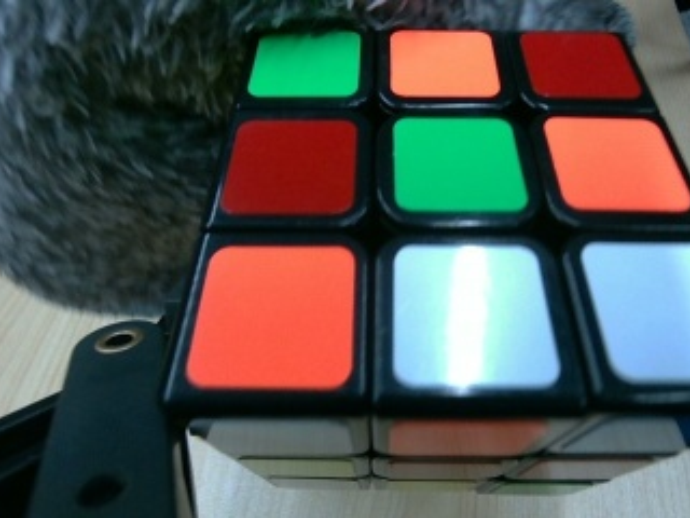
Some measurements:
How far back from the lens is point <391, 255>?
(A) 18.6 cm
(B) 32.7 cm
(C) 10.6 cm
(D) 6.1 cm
(D) 6.1 cm

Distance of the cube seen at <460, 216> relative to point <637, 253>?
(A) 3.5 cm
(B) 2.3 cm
(B) 2.3 cm

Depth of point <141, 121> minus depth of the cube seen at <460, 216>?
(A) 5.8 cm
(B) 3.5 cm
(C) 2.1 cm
(B) 3.5 cm

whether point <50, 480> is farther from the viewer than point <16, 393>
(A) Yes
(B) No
(B) No

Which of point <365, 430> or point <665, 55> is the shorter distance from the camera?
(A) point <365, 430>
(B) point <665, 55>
(A) point <365, 430>

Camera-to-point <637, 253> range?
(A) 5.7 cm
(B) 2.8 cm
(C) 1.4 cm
(A) 5.7 cm

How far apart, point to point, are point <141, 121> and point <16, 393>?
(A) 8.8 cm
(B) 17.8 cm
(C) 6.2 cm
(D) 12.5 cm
(B) 17.8 cm

